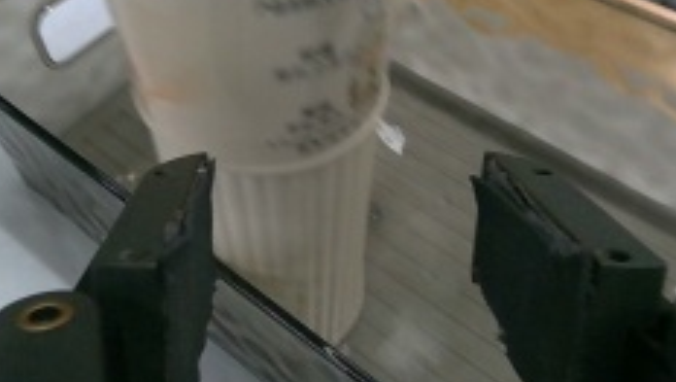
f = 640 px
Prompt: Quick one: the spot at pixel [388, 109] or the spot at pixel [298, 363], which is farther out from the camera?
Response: the spot at pixel [388, 109]

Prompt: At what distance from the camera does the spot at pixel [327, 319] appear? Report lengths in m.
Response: roughly 0.205 m

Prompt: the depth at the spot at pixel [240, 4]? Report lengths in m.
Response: roughly 0.106 m

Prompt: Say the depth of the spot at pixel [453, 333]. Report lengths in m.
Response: roughly 0.224 m

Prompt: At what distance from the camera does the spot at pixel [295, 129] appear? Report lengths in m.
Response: roughly 0.134 m

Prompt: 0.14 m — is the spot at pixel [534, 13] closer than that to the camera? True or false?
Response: false

